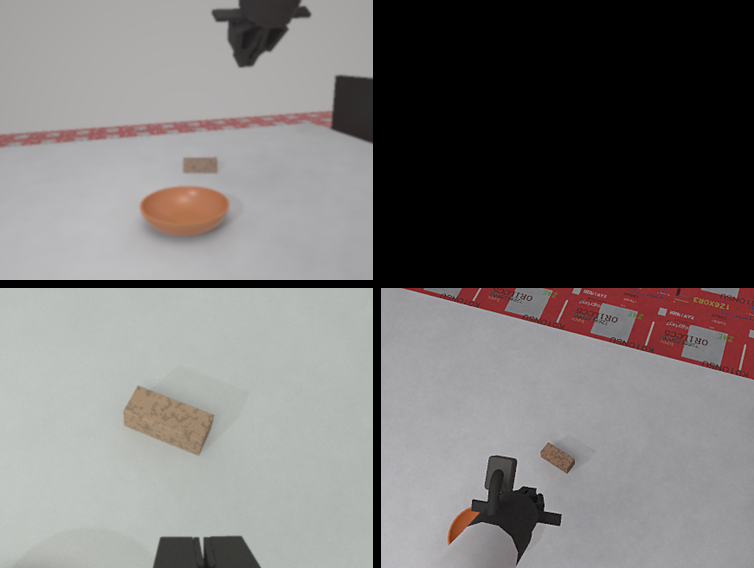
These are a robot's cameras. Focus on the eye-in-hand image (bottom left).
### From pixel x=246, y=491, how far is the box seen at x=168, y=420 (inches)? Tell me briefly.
A straight line from pixel x=246, y=491 to the box seen at x=168, y=420 would be 3.1 inches long.

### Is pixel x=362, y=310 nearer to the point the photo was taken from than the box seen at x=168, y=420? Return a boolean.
false

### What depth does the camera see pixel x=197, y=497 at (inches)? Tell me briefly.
From where the picture was taken, pixel x=197, y=497 is about 14.1 inches away.

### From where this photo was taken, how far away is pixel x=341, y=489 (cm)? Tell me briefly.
Pixel x=341, y=489 is at a depth of 37.3 centimeters.

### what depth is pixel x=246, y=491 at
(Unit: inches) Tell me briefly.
Pixel x=246, y=491 is at a depth of 14.4 inches.

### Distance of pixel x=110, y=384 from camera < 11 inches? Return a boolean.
false

